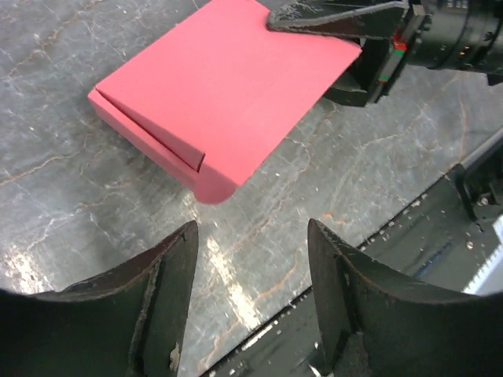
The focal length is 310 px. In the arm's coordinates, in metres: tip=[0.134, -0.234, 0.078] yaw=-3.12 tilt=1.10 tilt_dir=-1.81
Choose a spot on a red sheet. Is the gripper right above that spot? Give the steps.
Red sheet: at (207, 101)
Spot straight below the gripper: (207, 233)
Gap right in the image ≈ -0.020 m
Gap up in the image ≈ 0.066 m
Image right, in the arm's axes = (cos(yaw), sin(yaw)) = (cos(-3.12), sin(-3.12)) = (-1.000, -0.022)
Image up, in the arm's axes = (-sin(yaw), cos(yaw)) = (0.022, -1.000)
Move = gap right · image right + gap up · image up = -0.020 · (-1.000, -0.022) + 0.066 · (0.022, -1.000) = (0.021, -0.066) m
New position = tip + move = (0.134, -0.234) + (0.021, -0.066) = (0.155, -0.300) m
Distance to move = √(0.021² + (-0.066)²) = 0.069 m
Lined up (within 0.02 m)? 0.069 ≥ 0.02, so no
